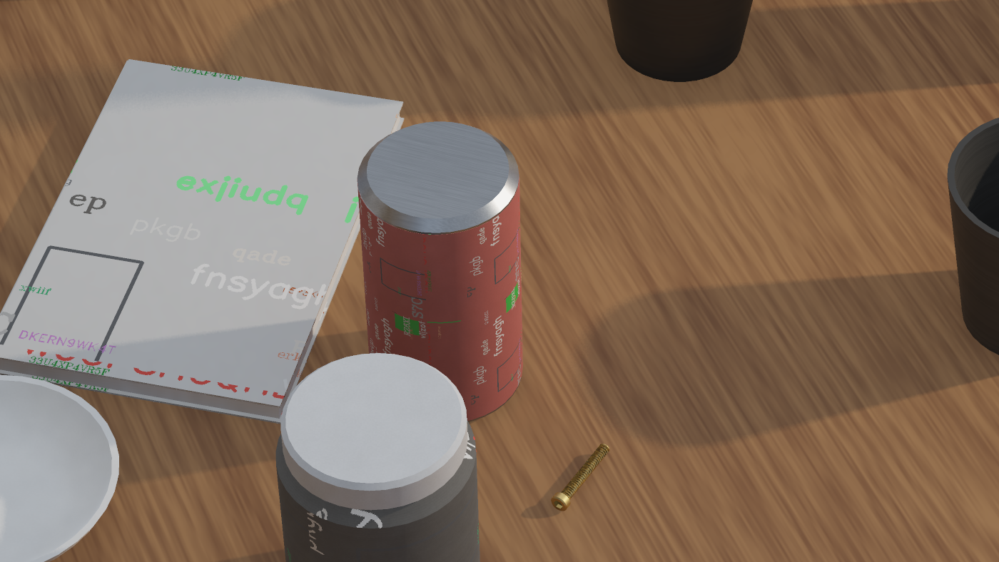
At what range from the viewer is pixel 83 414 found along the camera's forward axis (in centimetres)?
135.6

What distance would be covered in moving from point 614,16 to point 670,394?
22.1 centimetres

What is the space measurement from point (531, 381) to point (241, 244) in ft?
0.493

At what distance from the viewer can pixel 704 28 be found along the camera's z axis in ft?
4.929

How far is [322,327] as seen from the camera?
142.1 centimetres

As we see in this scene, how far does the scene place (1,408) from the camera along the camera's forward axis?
1370mm

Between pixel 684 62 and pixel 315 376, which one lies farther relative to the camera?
pixel 684 62

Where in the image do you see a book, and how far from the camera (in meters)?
(195, 241), 1.445 meters

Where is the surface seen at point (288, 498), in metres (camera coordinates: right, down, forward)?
(-0.081, 0.083, 1.233)

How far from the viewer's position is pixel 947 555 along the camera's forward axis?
1.323 metres

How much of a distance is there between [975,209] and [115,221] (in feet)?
1.258

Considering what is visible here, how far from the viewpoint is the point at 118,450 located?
1372 mm

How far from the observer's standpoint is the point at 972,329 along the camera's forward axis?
1.406m

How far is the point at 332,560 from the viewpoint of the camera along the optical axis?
1237 millimetres

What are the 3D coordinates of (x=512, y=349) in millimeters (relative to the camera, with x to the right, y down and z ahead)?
(6, 29, 1366)

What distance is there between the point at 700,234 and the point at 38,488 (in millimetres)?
322

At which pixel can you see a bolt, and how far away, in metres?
[579, 478], 1.348 metres

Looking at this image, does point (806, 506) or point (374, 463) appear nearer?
point (374, 463)

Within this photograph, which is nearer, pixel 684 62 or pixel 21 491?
pixel 21 491
